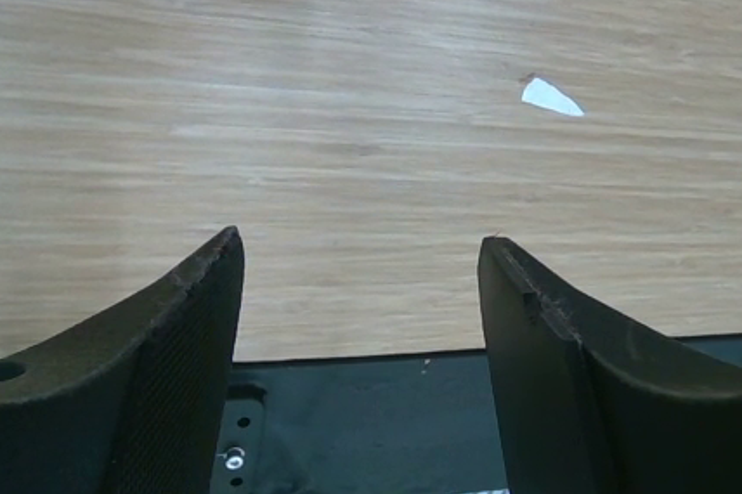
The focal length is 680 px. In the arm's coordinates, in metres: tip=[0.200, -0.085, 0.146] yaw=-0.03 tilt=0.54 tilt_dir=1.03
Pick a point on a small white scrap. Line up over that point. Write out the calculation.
Small white scrap: at (540, 92)
Spot straight below the gripper: (271, 74)
Offset right in the image ≈ 0.121 m
Offset up in the image ≈ -0.017 m
Image right, in the arm's axes = (cos(yaw), sin(yaw)) = (cos(-0.03), sin(-0.03)) = (1.000, -0.030)
Image up, in the arm's axes = (-sin(yaw), cos(yaw)) = (0.030, 1.000)
Move = offset right * image right + offset up * image up = 0.121 * (1.000, -0.030) + (-0.017) * (0.030, 1.000) = (0.120, -0.021) m
Goal = tip + move = (0.200, -0.085) + (0.120, -0.021) = (0.320, -0.106) m
Length of the move = sqrt(0.120^2 + (-0.021)^2) = 0.122 m
Lined up before the move (within 0.02 m)? 0.122 >= 0.02, so no
